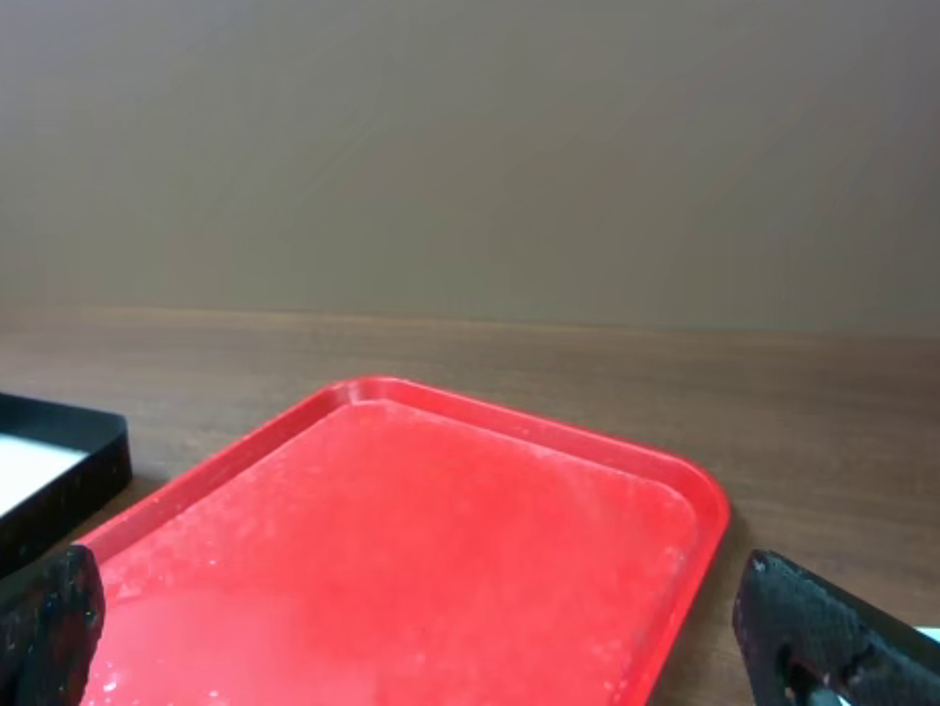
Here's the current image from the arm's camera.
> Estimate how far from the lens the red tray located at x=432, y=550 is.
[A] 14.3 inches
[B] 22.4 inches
A
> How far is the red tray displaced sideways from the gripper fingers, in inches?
right 0.2 inches
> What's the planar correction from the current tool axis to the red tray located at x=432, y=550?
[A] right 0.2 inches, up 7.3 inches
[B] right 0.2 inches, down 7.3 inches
B
